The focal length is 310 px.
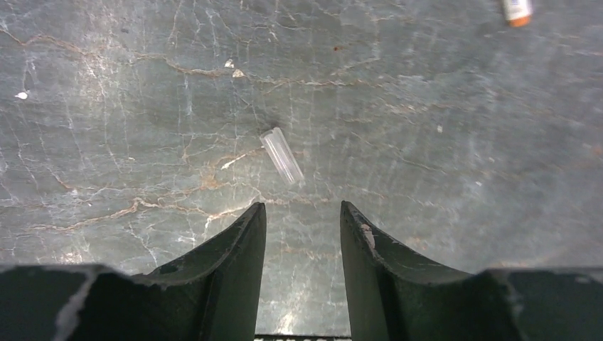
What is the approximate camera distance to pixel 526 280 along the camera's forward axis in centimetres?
3.3

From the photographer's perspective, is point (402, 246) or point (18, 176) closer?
point (402, 246)

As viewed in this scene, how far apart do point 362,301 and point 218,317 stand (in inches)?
1.70

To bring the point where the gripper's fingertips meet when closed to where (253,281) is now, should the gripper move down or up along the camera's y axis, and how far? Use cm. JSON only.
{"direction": "down", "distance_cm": 2.1}

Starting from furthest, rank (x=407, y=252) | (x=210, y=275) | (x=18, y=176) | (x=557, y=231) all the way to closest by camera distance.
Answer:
(x=557, y=231) → (x=18, y=176) → (x=407, y=252) → (x=210, y=275)

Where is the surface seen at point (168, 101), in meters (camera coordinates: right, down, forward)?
(-0.081, -0.041, 0.179)

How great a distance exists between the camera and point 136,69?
16.8cm

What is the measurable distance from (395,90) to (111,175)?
196mm

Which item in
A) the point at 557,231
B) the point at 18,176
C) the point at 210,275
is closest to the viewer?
the point at 210,275

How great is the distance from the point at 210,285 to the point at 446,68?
0.228 meters

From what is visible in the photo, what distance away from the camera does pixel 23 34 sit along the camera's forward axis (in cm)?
14.8

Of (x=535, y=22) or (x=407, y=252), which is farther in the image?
(x=535, y=22)

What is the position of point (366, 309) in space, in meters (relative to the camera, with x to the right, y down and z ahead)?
(0.017, 0.038, 0.084)

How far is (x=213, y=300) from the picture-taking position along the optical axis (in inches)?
2.49

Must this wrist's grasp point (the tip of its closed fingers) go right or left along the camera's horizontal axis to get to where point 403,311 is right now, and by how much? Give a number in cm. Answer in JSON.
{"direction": "right", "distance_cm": 1.9}

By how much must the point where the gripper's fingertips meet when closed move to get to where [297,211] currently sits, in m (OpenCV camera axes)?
(-0.005, 0.012, 0.087)

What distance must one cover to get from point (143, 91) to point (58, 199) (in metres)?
0.084

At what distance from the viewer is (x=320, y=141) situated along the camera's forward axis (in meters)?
0.219

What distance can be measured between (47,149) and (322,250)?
0.650 feet

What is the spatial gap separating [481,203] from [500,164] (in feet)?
0.136

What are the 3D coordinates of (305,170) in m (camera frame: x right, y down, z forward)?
(-0.001, 0.000, 0.225)

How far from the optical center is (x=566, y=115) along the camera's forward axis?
0.284m

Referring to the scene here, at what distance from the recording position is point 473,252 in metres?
0.324

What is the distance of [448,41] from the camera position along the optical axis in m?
0.218

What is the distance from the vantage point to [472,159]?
270 mm

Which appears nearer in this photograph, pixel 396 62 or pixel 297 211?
pixel 396 62

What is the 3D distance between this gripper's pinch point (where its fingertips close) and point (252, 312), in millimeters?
53
